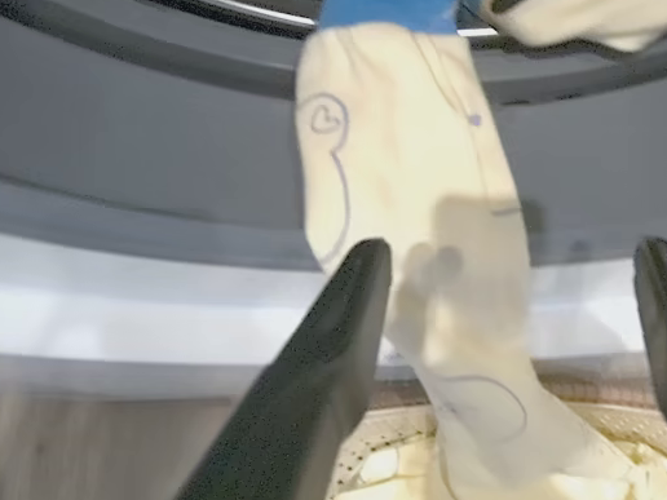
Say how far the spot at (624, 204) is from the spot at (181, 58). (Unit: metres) 0.146 m
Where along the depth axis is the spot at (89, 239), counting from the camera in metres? 0.208 m
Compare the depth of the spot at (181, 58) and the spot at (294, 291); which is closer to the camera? the spot at (181, 58)
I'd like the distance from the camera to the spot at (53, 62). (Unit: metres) 0.198 m
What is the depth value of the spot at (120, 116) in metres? 0.204 m
